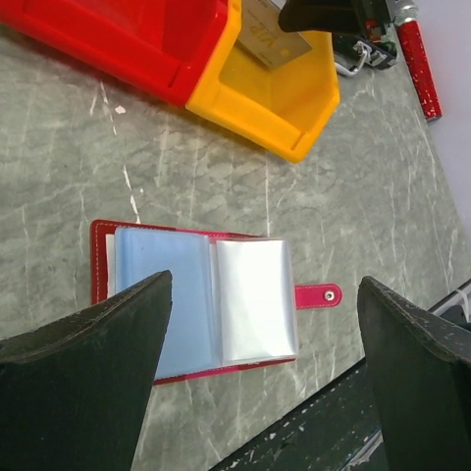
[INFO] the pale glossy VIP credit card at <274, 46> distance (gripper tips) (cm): 29.7
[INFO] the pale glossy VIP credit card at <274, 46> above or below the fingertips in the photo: above
